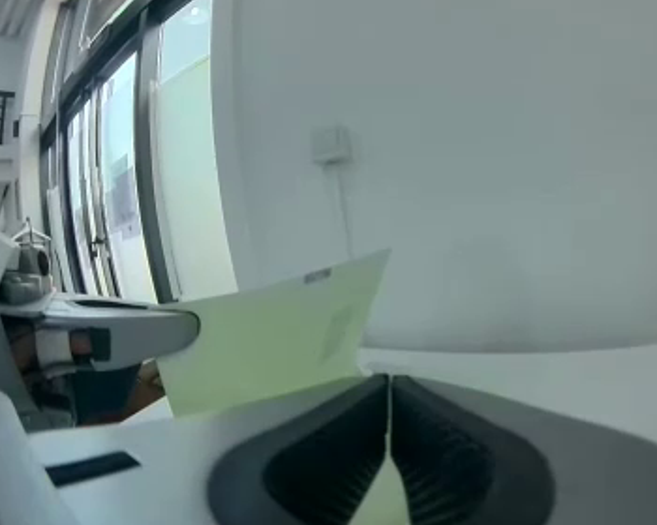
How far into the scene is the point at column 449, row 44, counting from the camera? 47.2 cm.
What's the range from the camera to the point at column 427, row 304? 62.1 cm.
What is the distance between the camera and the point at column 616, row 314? 40.9 cm.
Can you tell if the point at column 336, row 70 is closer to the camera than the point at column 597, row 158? No.
